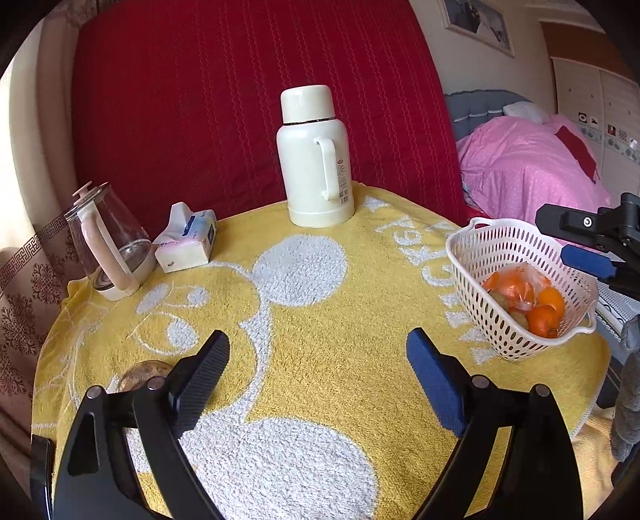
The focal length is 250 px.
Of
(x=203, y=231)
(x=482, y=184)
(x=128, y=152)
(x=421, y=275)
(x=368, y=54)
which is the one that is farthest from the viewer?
(x=482, y=184)

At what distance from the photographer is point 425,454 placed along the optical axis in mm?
128

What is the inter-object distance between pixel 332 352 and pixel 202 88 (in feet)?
3.218

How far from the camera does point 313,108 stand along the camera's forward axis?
1.076 ft

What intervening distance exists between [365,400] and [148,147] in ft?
3.361

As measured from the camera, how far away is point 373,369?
7.90 inches

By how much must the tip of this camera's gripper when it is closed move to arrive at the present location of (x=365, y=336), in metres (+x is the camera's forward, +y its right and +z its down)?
(0.101, 0.047, 0.036)

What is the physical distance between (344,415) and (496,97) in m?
2.137

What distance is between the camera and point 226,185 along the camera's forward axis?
83.9 cm

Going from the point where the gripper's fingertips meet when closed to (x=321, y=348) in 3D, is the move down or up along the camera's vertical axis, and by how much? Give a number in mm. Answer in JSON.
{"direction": "down", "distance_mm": 47}

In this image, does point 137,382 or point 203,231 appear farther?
point 203,231

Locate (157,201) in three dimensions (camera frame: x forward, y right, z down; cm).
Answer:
(78.5, -62.1, -24.2)

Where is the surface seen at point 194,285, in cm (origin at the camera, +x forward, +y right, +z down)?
(33.3, -18.2, 3.1)

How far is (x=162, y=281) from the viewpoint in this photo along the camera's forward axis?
1.160 ft

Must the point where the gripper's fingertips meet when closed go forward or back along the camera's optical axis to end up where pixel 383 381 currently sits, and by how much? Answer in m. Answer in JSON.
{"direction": "forward", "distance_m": 0.058}

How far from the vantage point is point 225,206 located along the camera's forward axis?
0.866 metres

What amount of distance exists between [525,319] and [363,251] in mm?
232

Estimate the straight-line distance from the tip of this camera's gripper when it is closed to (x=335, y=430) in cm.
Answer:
10.0

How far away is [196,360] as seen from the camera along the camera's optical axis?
0.276 feet

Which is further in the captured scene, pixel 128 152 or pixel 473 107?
pixel 473 107

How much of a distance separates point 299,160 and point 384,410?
13.82 inches

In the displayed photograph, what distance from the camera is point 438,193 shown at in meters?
1.031

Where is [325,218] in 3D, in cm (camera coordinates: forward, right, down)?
(41.7, 1.3, -7.8)

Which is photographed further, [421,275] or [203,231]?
[203,231]

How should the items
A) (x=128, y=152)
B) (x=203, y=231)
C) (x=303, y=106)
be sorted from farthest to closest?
(x=128, y=152)
(x=203, y=231)
(x=303, y=106)

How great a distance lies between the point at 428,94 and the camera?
88.3 centimetres

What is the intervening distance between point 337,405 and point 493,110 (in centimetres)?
200.3
